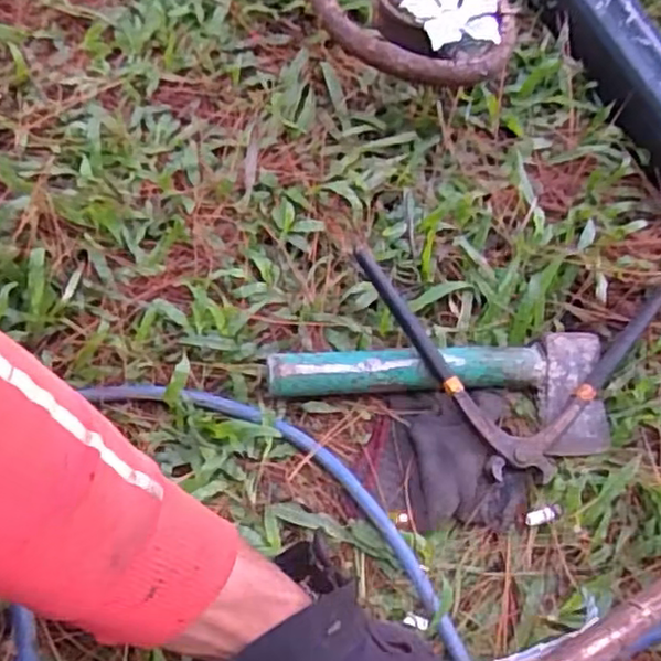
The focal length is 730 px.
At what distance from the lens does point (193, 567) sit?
32.5 cm

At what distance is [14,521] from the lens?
285mm

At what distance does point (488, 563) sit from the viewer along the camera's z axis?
506 mm

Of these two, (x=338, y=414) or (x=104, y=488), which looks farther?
(x=338, y=414)

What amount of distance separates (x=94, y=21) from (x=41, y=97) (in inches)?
3.89

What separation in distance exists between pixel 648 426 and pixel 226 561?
0.361 metres

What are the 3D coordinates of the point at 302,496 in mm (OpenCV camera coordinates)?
(-20, 119, 524)

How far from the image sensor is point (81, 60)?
0.692 m

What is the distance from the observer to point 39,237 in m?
0.599

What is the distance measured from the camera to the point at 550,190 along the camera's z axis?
25.93 inches

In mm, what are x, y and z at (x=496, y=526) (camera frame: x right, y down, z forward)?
(119, 141, 514)

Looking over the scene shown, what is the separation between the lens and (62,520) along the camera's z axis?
0.293 m

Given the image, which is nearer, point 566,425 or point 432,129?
point 566,425

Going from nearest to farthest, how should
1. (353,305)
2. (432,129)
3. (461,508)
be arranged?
(461,508), (353,305), (432,129)

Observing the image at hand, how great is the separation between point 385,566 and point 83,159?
1.359 ft

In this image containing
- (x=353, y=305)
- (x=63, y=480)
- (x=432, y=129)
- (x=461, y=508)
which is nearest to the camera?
(x=63, y=480)

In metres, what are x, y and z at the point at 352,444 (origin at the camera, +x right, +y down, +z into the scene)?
(0.017, 0.086, 0.546)

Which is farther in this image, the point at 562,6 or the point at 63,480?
the point at 562,6

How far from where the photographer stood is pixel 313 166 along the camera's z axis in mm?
648

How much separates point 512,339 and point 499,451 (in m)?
0.099

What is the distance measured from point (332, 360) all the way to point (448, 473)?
119 mm

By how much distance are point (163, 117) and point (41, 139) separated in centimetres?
10.5

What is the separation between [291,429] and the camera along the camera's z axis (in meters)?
0.540
